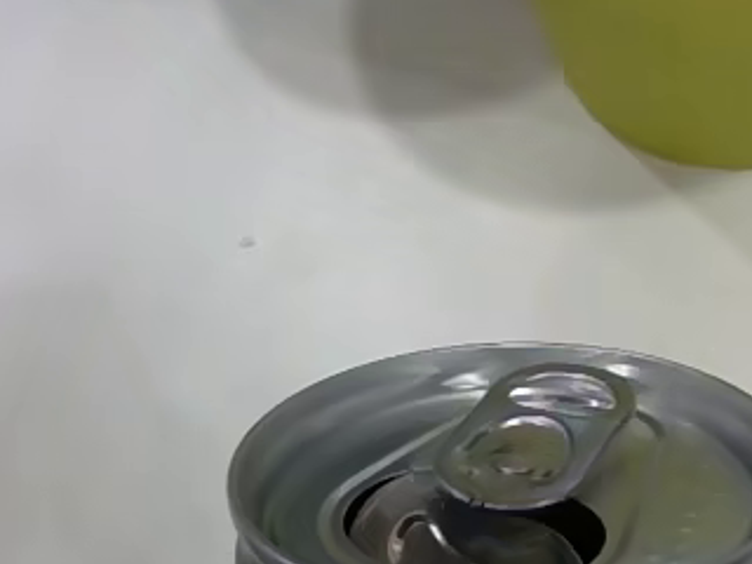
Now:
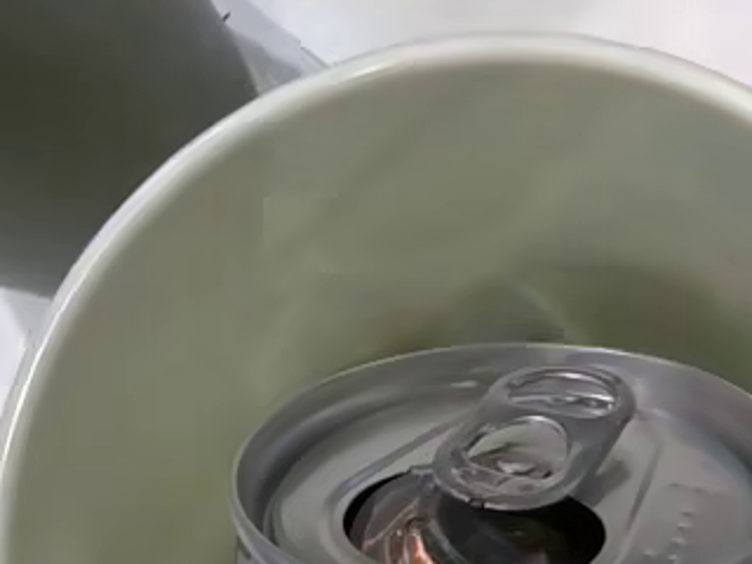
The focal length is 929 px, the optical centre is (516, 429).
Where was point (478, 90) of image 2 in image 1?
out of view
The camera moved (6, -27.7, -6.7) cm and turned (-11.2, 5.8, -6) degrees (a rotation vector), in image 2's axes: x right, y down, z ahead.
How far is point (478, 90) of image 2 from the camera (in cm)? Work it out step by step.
Match in image 1: out of view, so can't triangulate
Depth ≈ 19.5 cm
